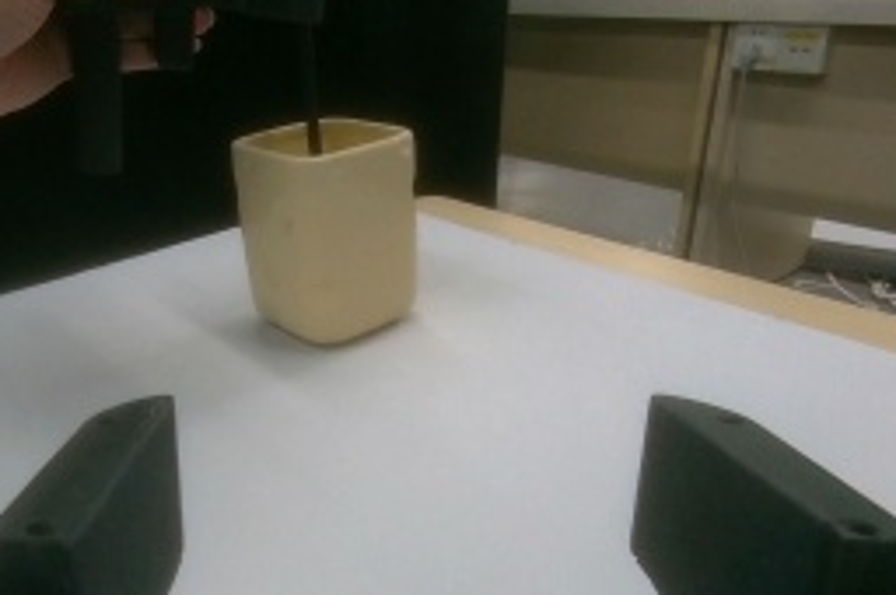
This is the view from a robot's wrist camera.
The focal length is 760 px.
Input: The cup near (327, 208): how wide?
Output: Approximately 9.6 centimeters
